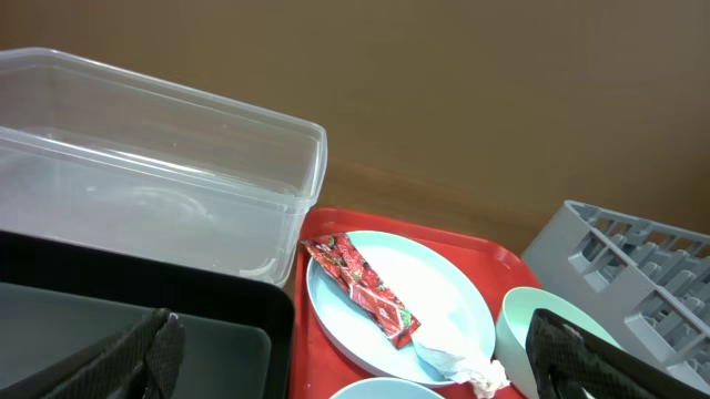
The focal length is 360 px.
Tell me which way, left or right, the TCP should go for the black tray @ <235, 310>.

Left

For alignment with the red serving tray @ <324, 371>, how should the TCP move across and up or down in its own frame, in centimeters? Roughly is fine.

2 cm left / 16 cm down

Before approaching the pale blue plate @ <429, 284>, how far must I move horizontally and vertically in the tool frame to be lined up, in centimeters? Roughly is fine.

8 cm right / 18 cm down

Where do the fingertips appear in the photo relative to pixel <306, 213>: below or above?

Below

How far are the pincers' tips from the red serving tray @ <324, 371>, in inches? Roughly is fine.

Around 8 in

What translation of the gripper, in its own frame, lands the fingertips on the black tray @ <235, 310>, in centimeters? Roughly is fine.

9 cm left / 13 cm down / 15 cm forward

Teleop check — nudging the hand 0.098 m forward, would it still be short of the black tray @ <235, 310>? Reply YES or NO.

YES

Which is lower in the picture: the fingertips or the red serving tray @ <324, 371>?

The red serving tray @ <324, 371>

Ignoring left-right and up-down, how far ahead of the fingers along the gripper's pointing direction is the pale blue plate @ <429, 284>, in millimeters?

Around 244 mm

